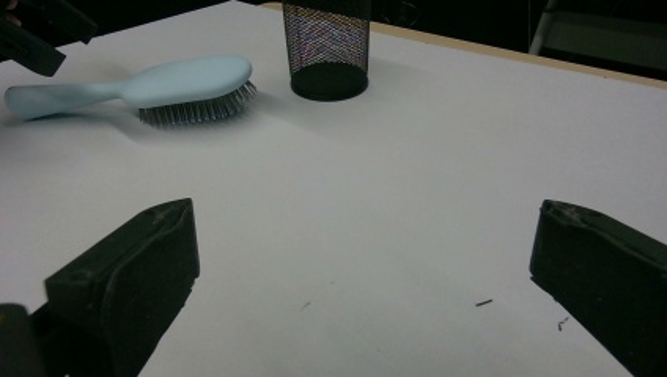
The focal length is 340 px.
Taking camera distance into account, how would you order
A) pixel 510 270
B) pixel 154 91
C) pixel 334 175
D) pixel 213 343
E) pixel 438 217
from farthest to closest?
pixel 154 91 → pixel 334 175 → pixel 438 217 → pixel 510 270 → pixel 213 343

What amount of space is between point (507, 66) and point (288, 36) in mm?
249

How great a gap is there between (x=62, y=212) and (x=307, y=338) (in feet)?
0.64

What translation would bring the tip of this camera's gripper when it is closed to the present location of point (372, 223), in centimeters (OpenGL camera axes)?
(1.7, -1.4, -10.7)

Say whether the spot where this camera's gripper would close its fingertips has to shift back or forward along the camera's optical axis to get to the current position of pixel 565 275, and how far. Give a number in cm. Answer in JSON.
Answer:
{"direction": "back", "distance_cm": 3.3}

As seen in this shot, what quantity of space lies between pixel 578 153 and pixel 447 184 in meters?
0.12

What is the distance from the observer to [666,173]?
246 millimetres

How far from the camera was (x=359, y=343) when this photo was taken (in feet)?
0.54

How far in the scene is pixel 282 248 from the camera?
8.12 inches

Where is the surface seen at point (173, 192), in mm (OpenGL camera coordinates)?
(-114, -3, -246)

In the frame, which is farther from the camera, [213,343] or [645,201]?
[645,201]

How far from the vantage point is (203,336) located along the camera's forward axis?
167mm

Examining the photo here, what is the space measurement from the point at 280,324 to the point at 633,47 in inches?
67.32

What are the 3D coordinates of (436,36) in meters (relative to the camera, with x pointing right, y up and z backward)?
(0.163, 0.237, -0.529)

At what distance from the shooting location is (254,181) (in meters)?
0.25

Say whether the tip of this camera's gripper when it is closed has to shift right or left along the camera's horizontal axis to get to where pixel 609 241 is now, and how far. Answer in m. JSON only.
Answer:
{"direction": "right", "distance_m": 0.048}

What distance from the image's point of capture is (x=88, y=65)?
418 millimetres

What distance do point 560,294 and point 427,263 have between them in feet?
0.38

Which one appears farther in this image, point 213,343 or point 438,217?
point 438,217

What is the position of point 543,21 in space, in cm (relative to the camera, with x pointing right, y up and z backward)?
(85.3, 67.6, -136.5)

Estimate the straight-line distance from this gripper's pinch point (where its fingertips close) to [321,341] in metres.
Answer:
0.09

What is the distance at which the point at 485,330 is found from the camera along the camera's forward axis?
16.6cm

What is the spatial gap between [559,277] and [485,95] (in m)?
0.30

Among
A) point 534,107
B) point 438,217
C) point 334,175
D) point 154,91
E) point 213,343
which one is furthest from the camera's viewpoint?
point 534,107

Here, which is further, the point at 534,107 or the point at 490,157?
the point at 534,107

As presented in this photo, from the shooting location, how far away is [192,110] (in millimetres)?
314

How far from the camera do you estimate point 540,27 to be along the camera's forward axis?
4.539ft
